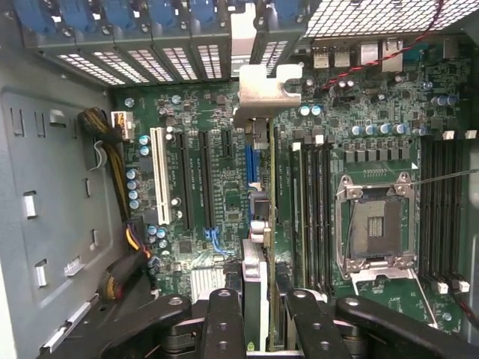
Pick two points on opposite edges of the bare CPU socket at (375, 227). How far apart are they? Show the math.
Actual span ≈ 8.2 cm
Endpoints: (373, 183), (377, 268)
Apparent span = √((377 - 373)² + (268 - 183)²) = 85 px
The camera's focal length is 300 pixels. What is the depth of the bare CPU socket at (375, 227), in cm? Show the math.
Distance = focal length · actual span / apparent span = 300 · 8.2 / 85 = 28.9 cm
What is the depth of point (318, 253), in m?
0.28
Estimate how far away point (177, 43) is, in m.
0.16
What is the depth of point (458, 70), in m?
0.27
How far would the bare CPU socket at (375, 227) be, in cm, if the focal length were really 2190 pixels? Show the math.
Distance = focal length · actual span / apparent span = 2190 · 8.2 / 85 = 211.3 cm
